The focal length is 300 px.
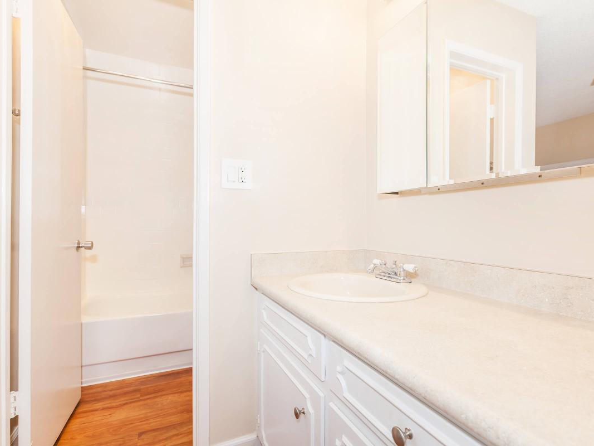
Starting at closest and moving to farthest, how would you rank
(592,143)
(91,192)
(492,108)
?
(592,143) → (492,108) → (91,192)

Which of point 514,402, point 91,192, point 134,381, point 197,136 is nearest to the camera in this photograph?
point 514,402

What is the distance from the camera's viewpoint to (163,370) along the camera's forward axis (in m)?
2.14

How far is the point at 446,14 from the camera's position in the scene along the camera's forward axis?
110 cm

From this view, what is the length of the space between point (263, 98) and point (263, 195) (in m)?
0.45

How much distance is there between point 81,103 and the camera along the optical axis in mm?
1743

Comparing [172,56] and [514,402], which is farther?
[172,56]

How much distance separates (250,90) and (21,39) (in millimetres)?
881

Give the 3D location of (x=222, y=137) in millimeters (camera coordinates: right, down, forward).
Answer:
(-325, -374, 1306)

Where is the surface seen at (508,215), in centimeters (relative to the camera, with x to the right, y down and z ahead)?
(66, -2, 91)

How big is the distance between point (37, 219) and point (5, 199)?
12 centimetres

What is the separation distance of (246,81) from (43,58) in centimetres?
85

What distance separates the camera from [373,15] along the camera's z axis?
5.01 feet

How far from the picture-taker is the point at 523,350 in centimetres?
55

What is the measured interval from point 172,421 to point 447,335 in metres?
1.60

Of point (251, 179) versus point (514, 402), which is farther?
point (251, 179)

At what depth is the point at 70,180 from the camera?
156 centimetres

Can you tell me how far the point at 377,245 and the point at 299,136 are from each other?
2.18 feet

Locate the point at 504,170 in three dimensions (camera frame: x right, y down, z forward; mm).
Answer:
(633, -160, 893)

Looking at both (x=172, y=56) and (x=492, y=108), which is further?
(x=172, y=56)

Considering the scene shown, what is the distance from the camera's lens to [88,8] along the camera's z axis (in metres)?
1.92

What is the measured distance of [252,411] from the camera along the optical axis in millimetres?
1335

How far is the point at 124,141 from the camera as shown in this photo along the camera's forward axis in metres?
2.61
